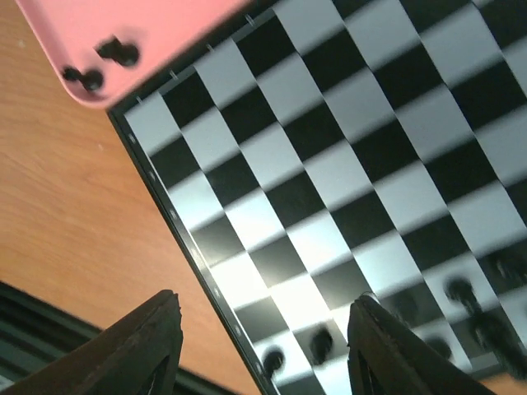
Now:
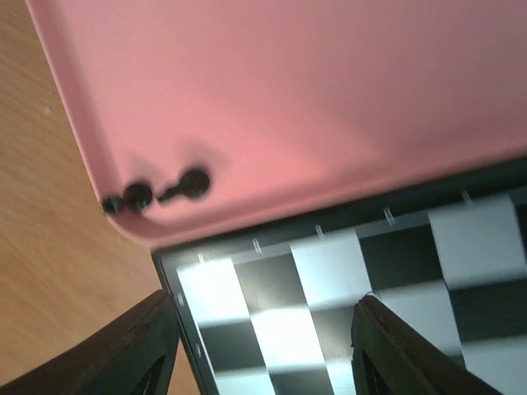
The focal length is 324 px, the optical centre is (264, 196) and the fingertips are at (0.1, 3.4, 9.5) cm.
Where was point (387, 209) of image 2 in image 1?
[247, 15]
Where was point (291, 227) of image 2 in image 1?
[192, 52]
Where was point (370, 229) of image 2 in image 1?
[241, 33]
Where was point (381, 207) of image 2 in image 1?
[243, 15]
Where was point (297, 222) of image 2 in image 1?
[194, 47]
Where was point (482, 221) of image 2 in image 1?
out of view
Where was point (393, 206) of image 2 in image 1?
[250, 12]
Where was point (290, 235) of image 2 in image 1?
[192, 58]
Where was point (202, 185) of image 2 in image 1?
[132, 54]
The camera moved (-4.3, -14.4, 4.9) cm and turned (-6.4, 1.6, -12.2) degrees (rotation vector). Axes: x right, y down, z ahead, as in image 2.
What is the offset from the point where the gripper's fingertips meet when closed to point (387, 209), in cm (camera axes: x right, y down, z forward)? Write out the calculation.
Match in image 1: (247, 15)
Lens distortion: small
With the camera's turn undone = (247, 15) rotated by (6.4, -1.6, 12.2) degrees = (282, -36)
Parallax in y = -36 - 209 = -245 px
Pixels from centre = -36 - 196 = -232 px
Depth = (focal length * move down - pixels from centre * move ahead) / parallax = (324 * (-14.4) - (-232) * 4.9) / (-245) = (-4665.6 - (-1136.8)) / (-245) = -3528.8 / (-245) = 14.4 cm
Right of the camera = (x - centre x) * depth / focal length = (387 - 264) * 14.4 / 324 = 5.5 cm
Down from the camera = (y - centre y) * depth / focal length = (209 - 196) * 14.4 / 324 = 0.6 cm
Offset = (right, down, depth) - fingertips = (5.5, 0.6, 14.4) - (0.1, 3.4, 9.5) = (5.4, -2.8, 4.9) cm
Between the fingers? no
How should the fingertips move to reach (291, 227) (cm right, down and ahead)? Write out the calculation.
Match in image 1: (192, 52)
Lens distortion: small
With the camera's turn undone = (192, 52) rotated by (6.4, -1.6, 12.2) degrees = (216, -9)
Parallax in y = -9 - 227 = -236 px
Pixels from centre = -9 - 196 = -205 px
Depth = (focal length * move down - pixels from centre * move ahead) / parallax = (324 * (-14.4) - (-205) * 4.9) / (-236) = (-4665.6 - (-1004.5)) / (-236) = -3661.1 / (-236) = 15.5 cm
Right of the camera = (x - centre x) * depth / focal length = (291 - 264) * 15.5 / 324 = 1.3 cm
Down from the camera = (y - centre y) * depth / focal length = (227 - 196) * 15.5 / 324 = 1.5 cm
Offset = (right, down, depth) - fingertips = (1.3, 1.5, 15.5) - (0.1, 3.4, 9.5) = (1.2, -1.9, 6.0) cm
Between the fingers? no
